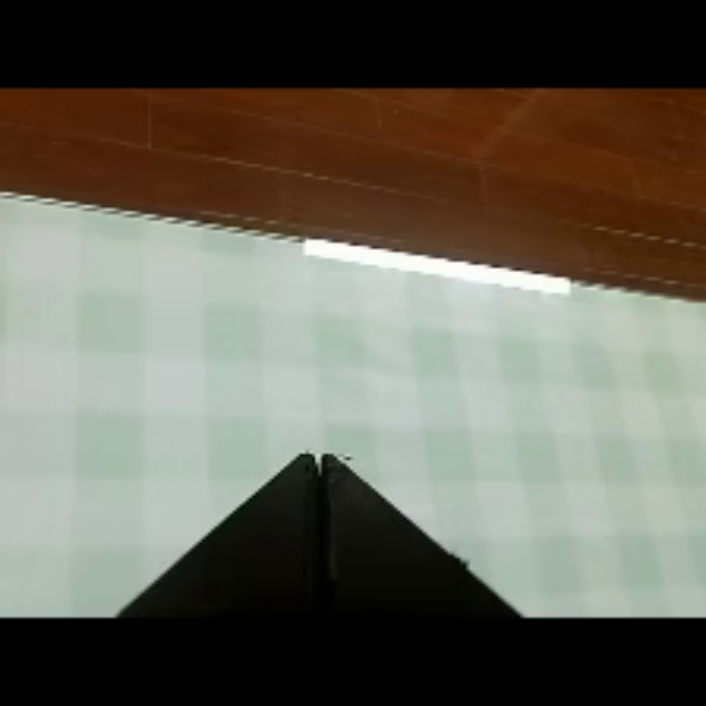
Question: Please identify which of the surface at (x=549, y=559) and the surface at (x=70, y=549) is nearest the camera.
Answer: The surface at (x=70, y=549).

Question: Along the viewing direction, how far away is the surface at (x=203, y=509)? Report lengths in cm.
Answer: 44.1 centimeters.

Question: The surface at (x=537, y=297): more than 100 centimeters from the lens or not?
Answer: No.

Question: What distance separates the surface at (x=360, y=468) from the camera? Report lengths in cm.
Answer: 49.2 centimeters.

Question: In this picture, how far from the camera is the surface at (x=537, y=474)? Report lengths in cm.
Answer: 54.9 centimeters.

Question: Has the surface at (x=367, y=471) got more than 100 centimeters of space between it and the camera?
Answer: No.

